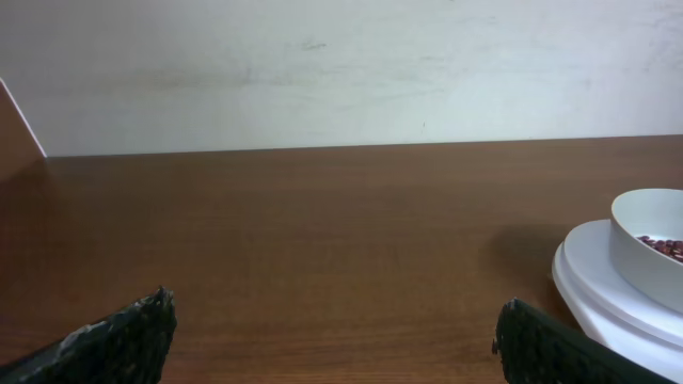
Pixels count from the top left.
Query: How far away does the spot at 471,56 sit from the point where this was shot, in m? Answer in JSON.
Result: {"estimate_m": 0.553}
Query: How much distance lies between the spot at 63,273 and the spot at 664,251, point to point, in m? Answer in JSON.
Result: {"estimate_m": 0.568}
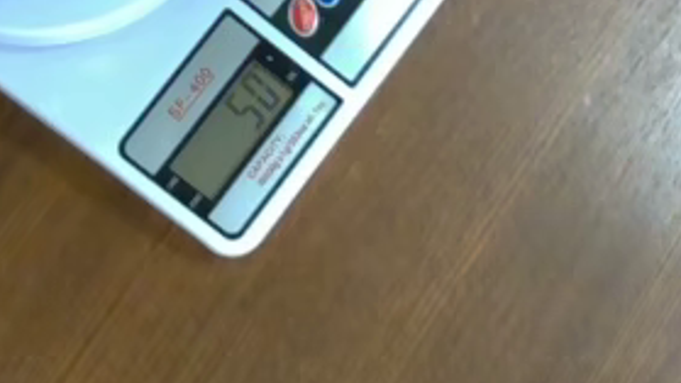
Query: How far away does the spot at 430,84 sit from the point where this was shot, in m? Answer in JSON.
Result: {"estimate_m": 0.327}
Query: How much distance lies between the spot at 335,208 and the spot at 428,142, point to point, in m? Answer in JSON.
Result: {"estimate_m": 0.046}
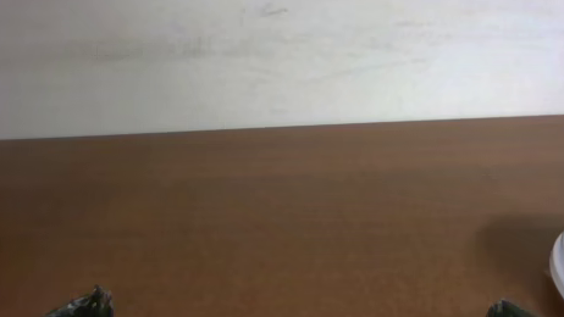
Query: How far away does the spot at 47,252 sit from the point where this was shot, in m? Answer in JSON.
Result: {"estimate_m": 0.395}
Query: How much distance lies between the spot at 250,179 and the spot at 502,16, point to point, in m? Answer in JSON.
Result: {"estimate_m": 0.415}
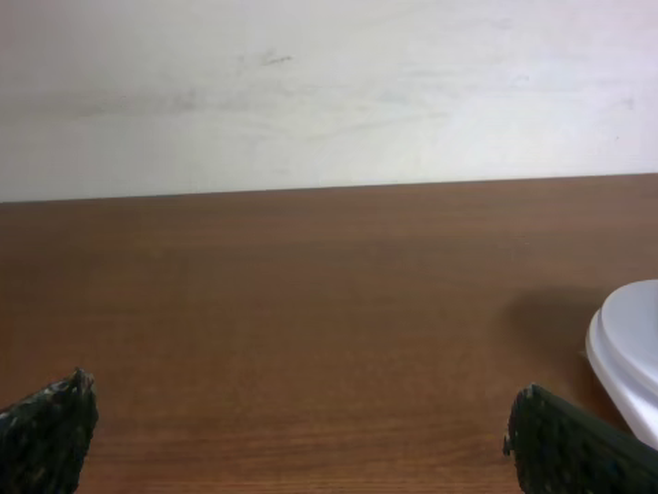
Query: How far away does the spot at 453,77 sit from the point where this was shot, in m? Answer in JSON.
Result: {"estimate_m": 0.564}
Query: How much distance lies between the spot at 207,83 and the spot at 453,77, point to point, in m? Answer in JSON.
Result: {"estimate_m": 0.309}
